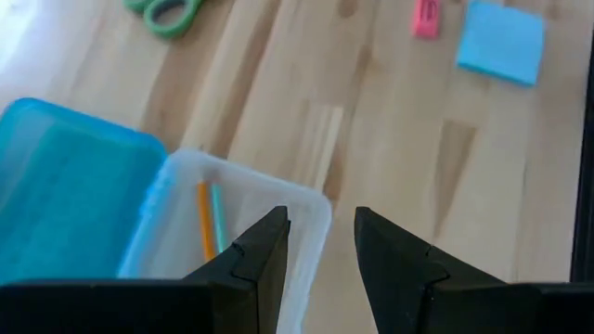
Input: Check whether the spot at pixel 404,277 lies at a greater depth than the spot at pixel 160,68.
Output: No
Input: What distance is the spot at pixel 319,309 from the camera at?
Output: Along the camera's viewing axis, the spot at pixel 319,309 is 26.0 centimeters out.
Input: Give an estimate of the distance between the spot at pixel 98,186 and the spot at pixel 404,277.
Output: Measured point to point, the spot at pixel 98,186 and the spot at pixel 404,277 are 28.2 centimeters apart.
